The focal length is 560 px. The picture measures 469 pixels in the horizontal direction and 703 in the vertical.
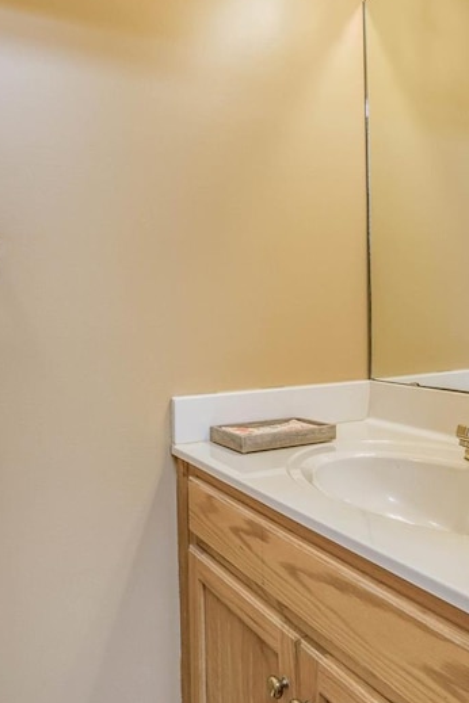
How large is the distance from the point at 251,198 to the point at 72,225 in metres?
0.43

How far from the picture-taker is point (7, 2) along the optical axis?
1.02 m

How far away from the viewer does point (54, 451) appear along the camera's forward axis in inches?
44.2

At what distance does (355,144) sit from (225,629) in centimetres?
118

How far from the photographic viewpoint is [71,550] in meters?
1.15

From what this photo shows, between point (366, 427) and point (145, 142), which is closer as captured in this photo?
point (145, 142)

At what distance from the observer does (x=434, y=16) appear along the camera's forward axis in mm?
1288

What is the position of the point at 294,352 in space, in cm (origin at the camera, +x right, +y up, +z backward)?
(14, 0, -140)

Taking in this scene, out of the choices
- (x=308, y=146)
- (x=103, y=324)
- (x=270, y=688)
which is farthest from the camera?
(x=308, y=146)

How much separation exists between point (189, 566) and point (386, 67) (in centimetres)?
129

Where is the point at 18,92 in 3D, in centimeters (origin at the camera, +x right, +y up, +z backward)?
(-42, 50, -104)

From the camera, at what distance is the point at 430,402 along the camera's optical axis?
1349 mm

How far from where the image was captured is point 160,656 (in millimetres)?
1270

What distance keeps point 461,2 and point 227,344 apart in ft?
2.97

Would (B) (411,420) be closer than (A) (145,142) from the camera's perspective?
No

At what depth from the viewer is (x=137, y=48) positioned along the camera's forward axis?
1.15 meters

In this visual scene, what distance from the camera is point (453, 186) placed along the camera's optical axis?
1.29 m

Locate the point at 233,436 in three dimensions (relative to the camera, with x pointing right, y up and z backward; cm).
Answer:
(-1, -17, -117)

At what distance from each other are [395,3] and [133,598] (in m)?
1.52

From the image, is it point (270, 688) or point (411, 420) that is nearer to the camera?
point (270, 688)

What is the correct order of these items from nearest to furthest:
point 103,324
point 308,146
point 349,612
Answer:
1. point 349,612
2. point 103,324
3. point 308,146

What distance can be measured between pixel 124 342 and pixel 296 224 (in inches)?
20.5

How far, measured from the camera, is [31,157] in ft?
3.47
